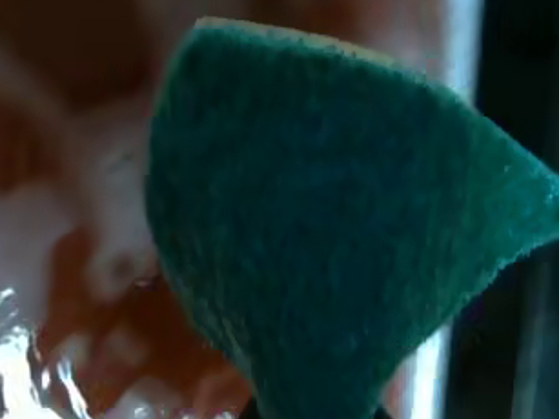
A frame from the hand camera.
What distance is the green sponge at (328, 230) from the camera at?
7.6 centimetres
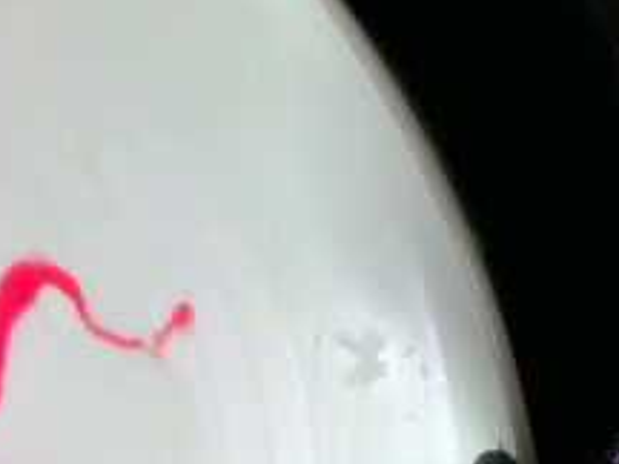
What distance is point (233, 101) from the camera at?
10.5 centimetres
